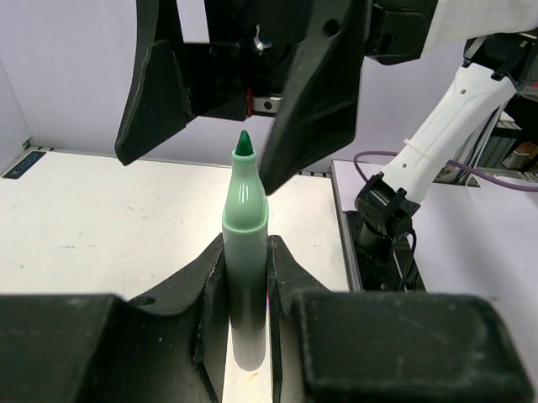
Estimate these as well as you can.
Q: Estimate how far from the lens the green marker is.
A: Maybe 10.0 centimetres.
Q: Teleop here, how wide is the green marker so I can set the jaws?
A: I'd put it at 1.4 centimetres.
